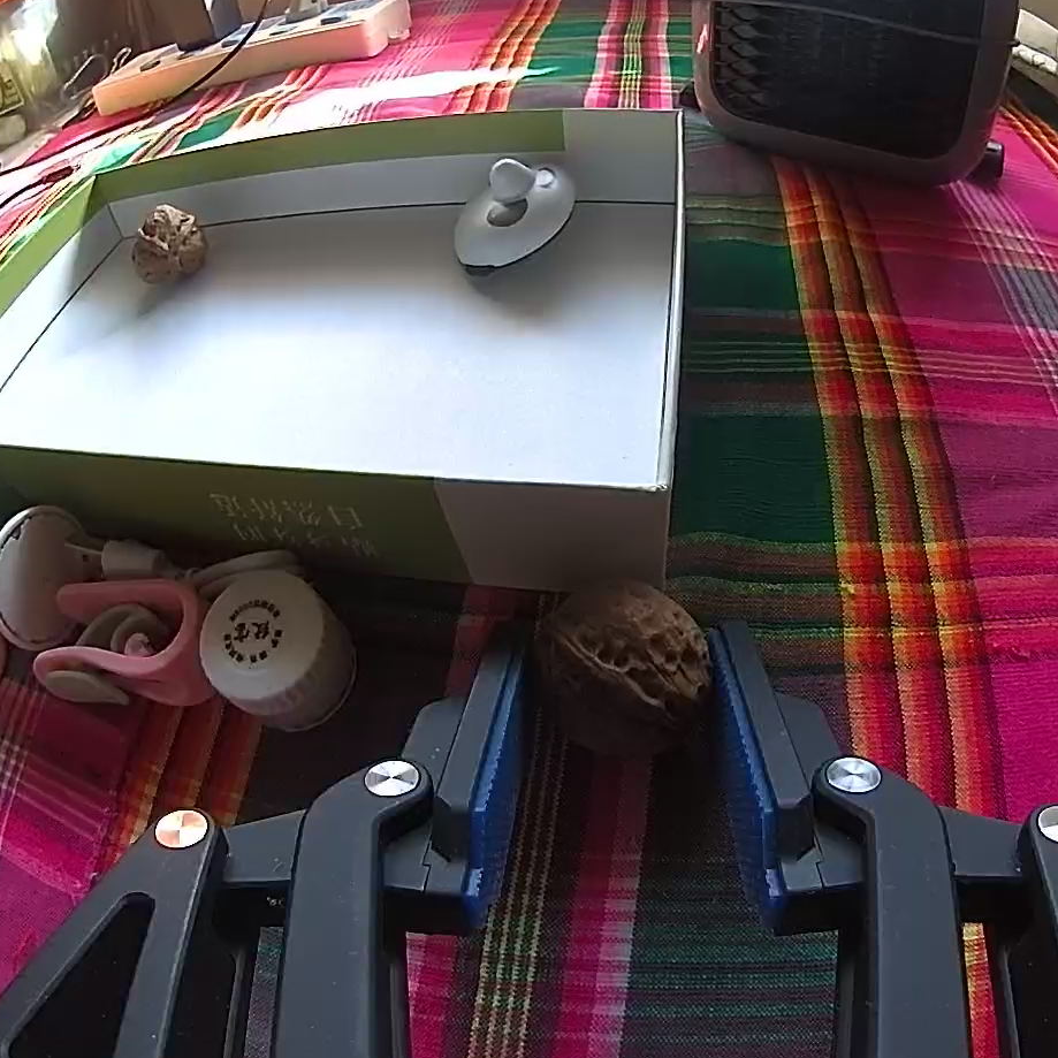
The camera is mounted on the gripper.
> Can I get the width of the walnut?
27mm
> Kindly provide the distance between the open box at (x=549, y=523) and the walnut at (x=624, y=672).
28mm
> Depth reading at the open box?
116mm
